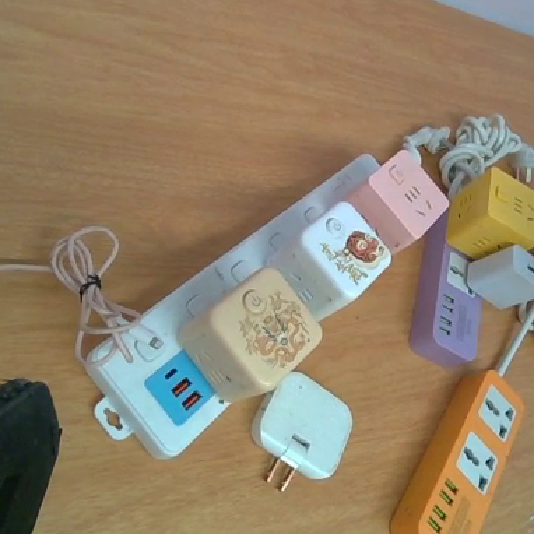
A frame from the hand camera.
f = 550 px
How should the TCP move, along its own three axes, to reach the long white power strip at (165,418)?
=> 3.3 in to the left, then 6.7 in down, then 6.4 in forward
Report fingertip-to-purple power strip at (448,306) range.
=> around 15.6 in
